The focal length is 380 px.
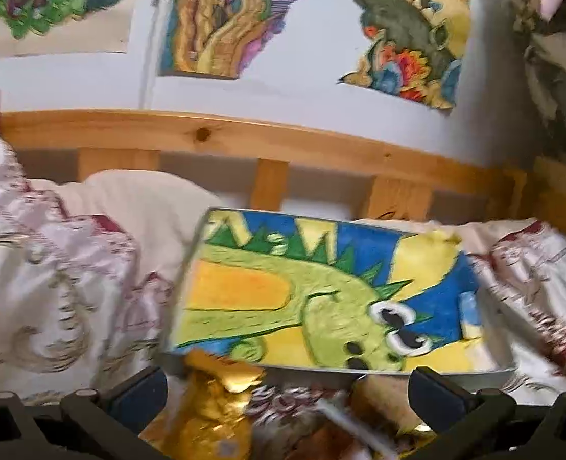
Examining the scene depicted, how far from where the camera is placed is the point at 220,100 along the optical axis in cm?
57.1

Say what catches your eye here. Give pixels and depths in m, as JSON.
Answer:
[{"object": "crinkly gold foil snack packet", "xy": [212, 426], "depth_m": 0.241}]

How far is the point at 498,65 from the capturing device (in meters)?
0.644

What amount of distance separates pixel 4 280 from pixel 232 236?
29.3 cm

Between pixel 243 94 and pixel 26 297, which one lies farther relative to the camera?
pixel 243 94

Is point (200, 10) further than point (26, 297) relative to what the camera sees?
Yes

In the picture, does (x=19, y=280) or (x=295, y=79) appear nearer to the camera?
(x=19, y=280)

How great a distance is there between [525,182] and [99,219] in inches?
28.92

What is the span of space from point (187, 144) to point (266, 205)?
0.149 m

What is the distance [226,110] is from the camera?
1.898ft

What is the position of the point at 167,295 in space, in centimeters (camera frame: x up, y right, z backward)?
(-7.0, -12.7, -40.0)

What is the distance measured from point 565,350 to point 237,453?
38.2 cm

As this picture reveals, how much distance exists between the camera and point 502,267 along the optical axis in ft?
1.578

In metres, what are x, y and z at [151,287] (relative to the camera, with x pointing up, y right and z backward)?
(-0.061, -0.145, -0.399)

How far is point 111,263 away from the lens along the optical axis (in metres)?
0.367

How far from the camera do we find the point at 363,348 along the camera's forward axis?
0.371 meters

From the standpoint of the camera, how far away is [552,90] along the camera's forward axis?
0.532 metres

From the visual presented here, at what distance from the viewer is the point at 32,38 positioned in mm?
453
